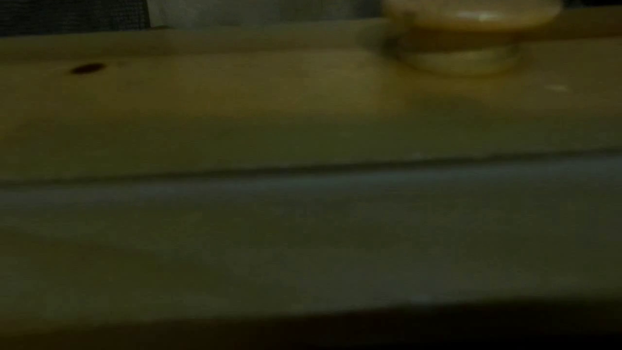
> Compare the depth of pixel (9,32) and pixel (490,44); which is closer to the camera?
pixel (490,44)
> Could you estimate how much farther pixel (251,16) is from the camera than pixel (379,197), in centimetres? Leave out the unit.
65.6
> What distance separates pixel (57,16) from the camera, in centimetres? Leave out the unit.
69.8
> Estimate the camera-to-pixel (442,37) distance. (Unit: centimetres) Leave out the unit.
9.2
